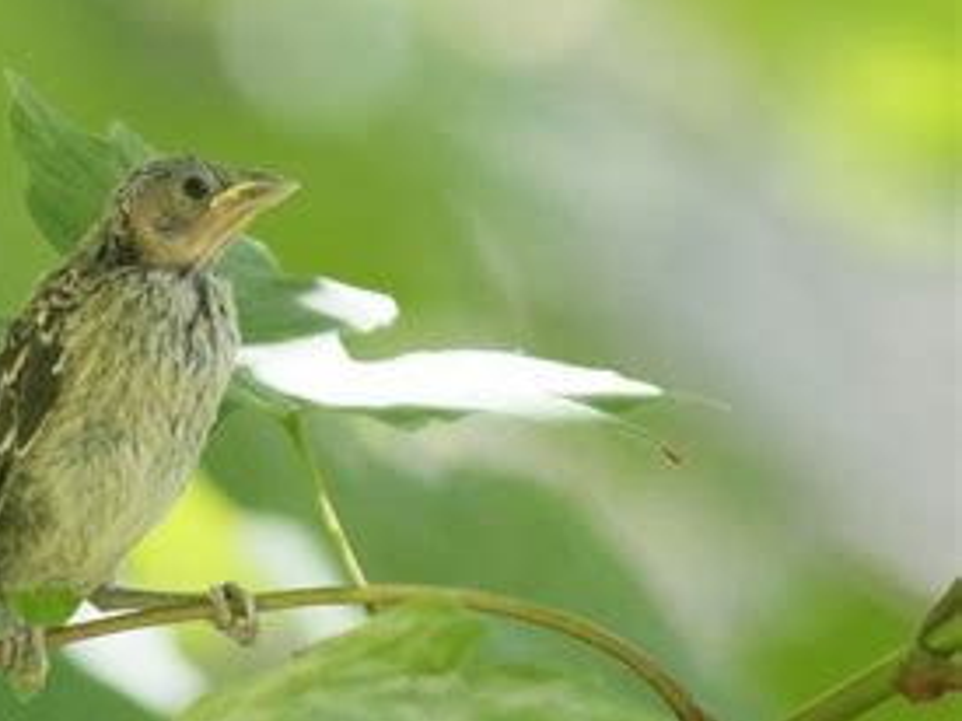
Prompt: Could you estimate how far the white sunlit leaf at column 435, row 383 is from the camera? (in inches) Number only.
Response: 30.5

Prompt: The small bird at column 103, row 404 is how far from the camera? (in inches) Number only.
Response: 34.3

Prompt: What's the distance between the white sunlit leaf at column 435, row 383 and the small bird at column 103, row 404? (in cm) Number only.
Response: 11.4

